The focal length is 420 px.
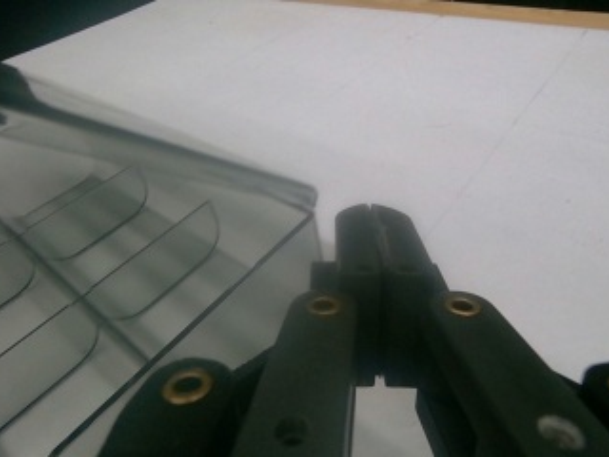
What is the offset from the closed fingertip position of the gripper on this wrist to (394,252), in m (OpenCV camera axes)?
(0.001, -0.001, -0.026)

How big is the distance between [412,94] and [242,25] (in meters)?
0.244

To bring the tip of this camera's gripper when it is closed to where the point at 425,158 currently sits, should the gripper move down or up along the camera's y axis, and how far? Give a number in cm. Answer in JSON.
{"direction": "up", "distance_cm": 4.3}

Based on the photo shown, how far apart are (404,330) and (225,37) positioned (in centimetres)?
40.5

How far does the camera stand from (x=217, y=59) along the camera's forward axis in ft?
1.208

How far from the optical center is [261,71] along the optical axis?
0.335m

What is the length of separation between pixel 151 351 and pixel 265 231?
0.069 metres

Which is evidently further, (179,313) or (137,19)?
(137,19)

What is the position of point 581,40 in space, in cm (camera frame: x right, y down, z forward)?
(20.4, -13.9, 28.8)

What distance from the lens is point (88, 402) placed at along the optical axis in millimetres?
145

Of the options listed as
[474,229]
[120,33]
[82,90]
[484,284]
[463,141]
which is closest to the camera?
[484,284]

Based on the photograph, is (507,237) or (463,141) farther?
(463,141)

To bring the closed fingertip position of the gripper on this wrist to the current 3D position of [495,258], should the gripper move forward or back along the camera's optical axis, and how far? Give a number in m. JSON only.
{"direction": "forward", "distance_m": 0.047}

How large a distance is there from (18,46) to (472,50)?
524mm

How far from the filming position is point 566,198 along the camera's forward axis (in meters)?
0.176

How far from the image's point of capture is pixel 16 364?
0.531ft

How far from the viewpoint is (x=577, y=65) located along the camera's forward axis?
0.261 m

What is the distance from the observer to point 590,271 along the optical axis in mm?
146

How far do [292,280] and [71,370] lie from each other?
8.6 centimetres

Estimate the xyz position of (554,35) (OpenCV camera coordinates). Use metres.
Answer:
(0.193, -0.149, 0.302)

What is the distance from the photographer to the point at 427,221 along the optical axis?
180mm

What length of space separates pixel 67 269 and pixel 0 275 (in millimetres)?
33

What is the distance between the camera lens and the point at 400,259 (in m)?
0.082

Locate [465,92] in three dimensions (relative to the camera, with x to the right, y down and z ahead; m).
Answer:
(0.103, -0.087, 0.258)

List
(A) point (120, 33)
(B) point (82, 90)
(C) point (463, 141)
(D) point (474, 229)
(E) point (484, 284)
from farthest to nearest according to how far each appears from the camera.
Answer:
(A) point (120, 33)
(B) point (82, 90)
(C) point (463, 141)
(D) point (474, 229)
(E) point (484, 284)

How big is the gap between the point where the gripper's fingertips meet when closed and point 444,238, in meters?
0.072

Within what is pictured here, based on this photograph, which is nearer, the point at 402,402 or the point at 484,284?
the point at 402,402
